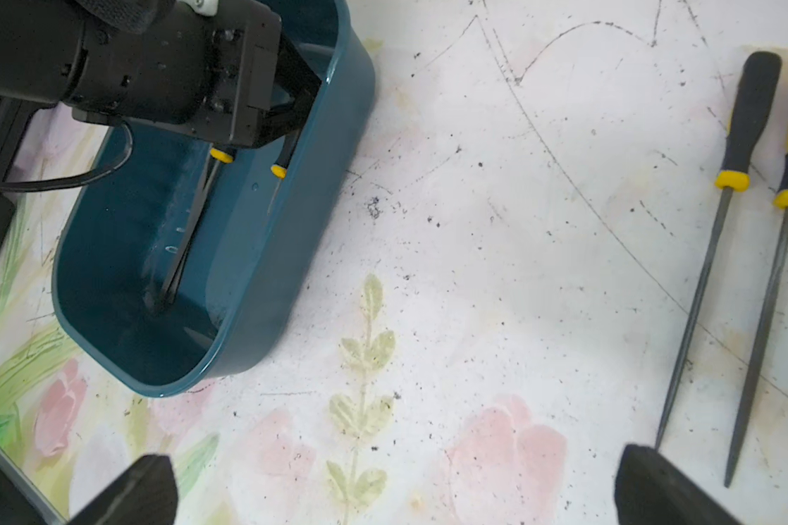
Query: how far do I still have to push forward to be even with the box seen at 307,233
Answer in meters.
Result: Estimated 0.19 meters.
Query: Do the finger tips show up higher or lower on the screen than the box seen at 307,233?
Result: In the photo, the finger tips appear lower than the box seen at 307,233.
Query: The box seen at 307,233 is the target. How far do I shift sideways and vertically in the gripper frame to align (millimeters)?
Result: Move the gripper 52 millimeters left and 54 millimeters down.
